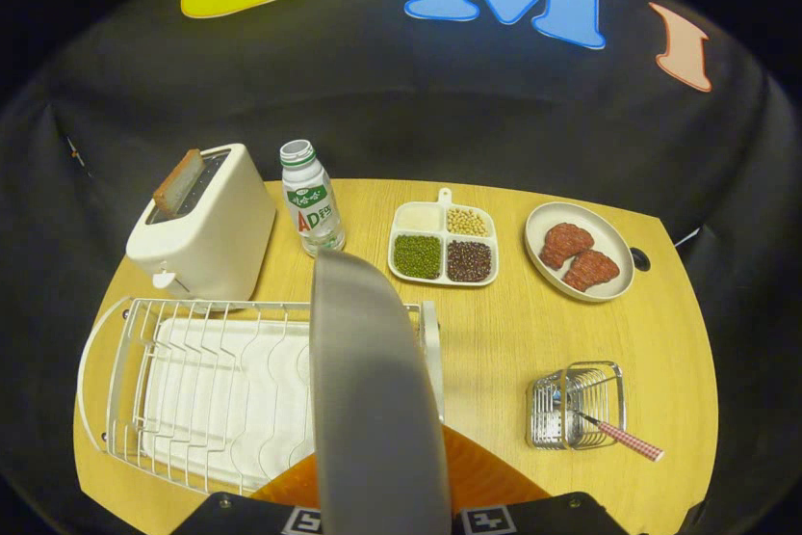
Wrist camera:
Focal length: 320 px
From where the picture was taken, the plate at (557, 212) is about 506 mm away.
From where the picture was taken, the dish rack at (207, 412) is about 313 mm away.
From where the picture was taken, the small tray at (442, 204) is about 504 mm away.
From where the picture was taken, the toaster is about 272 mm away.
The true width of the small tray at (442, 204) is 165 mm.
